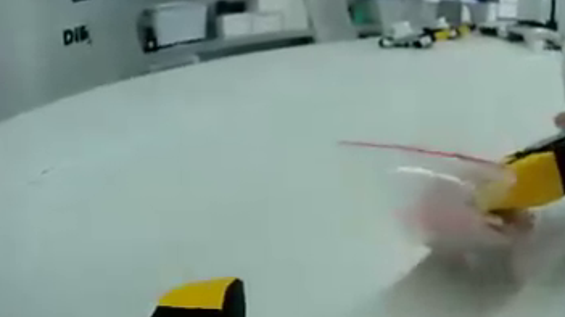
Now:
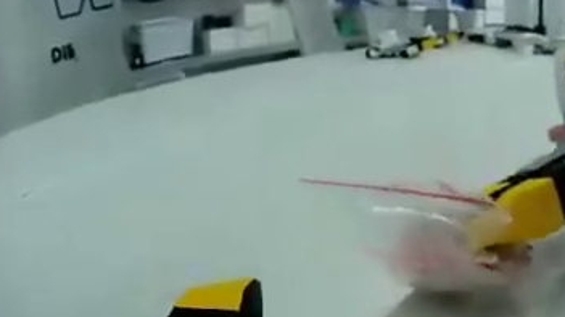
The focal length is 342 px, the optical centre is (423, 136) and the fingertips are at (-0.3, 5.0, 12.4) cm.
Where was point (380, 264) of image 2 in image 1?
[398, 223]
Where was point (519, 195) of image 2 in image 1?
[523, 167]
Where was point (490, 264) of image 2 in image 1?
[496, 225]
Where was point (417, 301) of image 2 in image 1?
[429, 267]
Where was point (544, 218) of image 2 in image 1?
[545, 189]
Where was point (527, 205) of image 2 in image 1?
[530, 176]
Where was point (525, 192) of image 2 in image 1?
[529, 164]
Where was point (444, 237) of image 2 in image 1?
[457, 198]
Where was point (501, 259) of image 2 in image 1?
[505, 222]
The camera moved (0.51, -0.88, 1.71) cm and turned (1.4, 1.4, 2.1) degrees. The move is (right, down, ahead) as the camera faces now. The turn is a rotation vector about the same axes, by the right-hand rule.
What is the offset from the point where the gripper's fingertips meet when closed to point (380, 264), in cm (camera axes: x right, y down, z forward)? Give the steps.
Same point in image 1: (398, 223)
Lens distortion: too large to triangulate
Depth ~ 20.9 cm
Right of the camera ~ -2.8 cm
Down from the camera ~ 8.3 cm
From the fingertips = (right, down, depth) - fingertips = (-2.8, 8.3, 20.9) - (-0.3, 5.0, 12.4) = (-2.5, 3.3, 8.5) cm
Between the fingers? no
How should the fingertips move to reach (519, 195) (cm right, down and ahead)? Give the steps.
Same point in image 1: (523, 167)
Lens distortion: small
Corrected for the turn = (523, 167) rotated by (-1.4, -1.4, -2.1) degrees = (515, 172)
Disparity in y = 172 - 195 = -23 px
Pixels from centre = 172 - 136 = 36 px
Depth = (focal length * move down - pixels from centre * move ahead) / disparity = (342 * (-0.88) - 36 * 1.71) / (-23) = (-300.96 - 61.56) / (-23) = -362.52 / (-23) = 15.8 cm
Right of the camera ~ 4.6 cm
Down from the camera ~ 2.8 cm
From the fingertips = (right, down, depth) - fingertips = (4.6, 2.8, 15.8) - (-0.3, 5.0, 12.4) = (4.9, -2.2, 3.4) cm
Between the fingers? no
